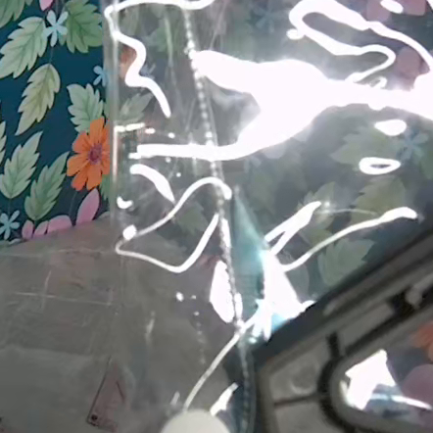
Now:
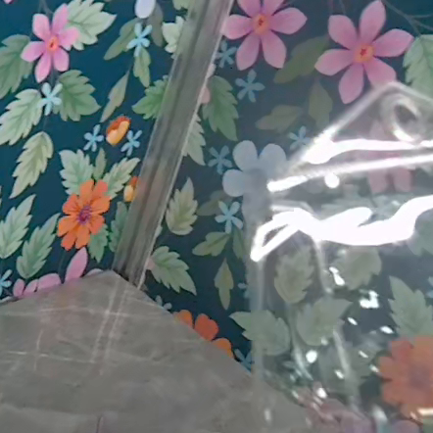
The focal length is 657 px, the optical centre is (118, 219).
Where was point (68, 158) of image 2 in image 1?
[76, 93]
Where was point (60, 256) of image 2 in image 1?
[70, 197]
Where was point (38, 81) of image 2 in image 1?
[42, 9]
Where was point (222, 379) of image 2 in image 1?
hidden
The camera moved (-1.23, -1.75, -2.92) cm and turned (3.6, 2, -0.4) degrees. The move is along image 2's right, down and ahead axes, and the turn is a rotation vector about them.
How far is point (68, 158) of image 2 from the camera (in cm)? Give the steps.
Same point in image 1: (76, 93)
Lens distortion: small, but non-square pixels can throw off triangulation
Depth by eye ≈ 72.4 cm
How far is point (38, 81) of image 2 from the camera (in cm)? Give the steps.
Same point in image 1: (42, 9)
Lens distortion: small, but non-square pixels can throw off triangulation
Depth by eye ≈ 64.3 cm
